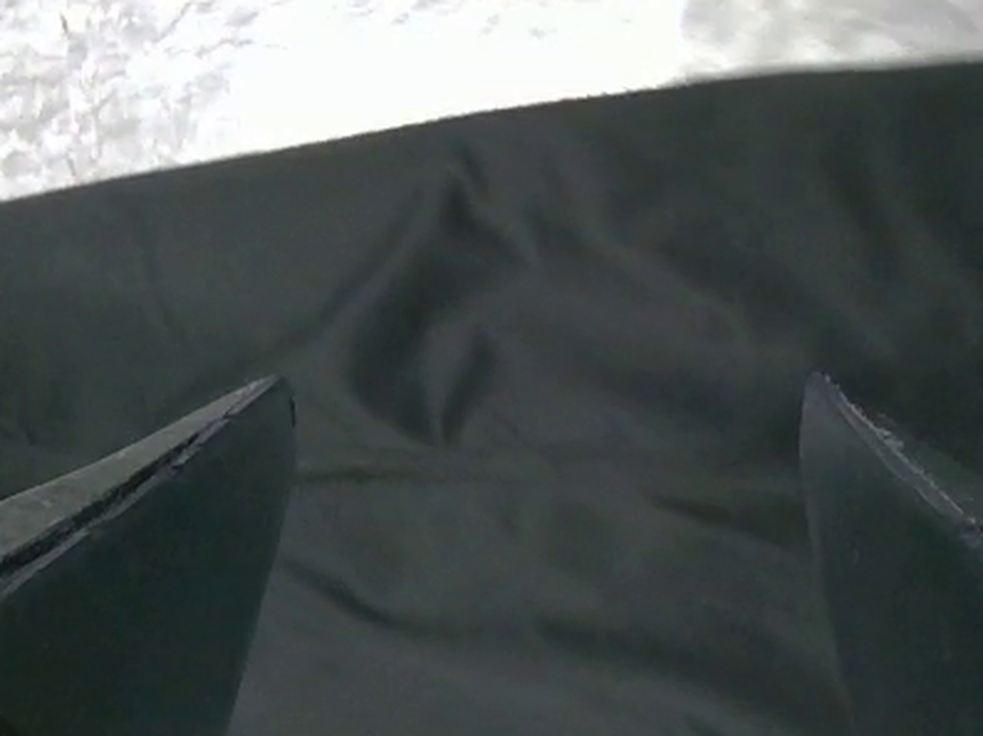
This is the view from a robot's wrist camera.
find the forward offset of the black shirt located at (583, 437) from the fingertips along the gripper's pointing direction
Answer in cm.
6.0 cm
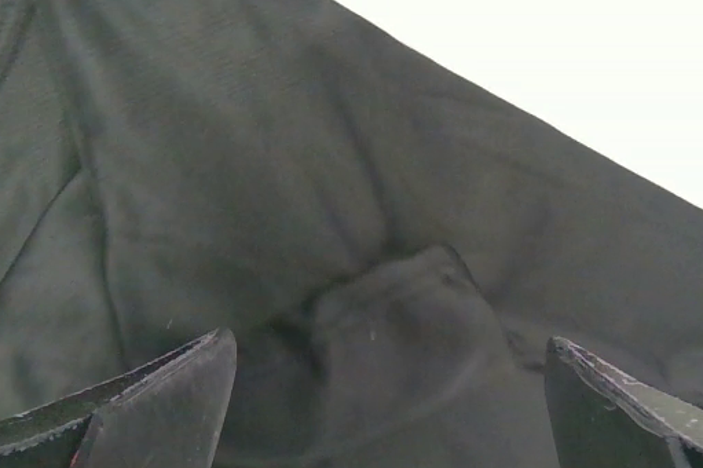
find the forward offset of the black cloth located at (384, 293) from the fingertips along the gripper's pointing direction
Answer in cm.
5.9 cm
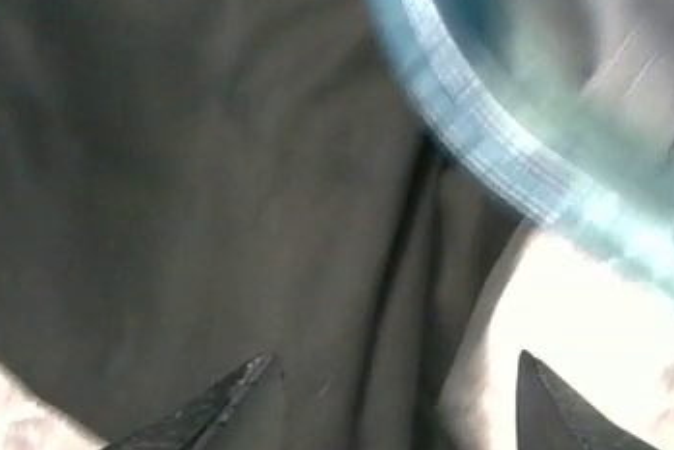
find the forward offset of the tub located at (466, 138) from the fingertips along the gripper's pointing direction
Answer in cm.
3.6 cm
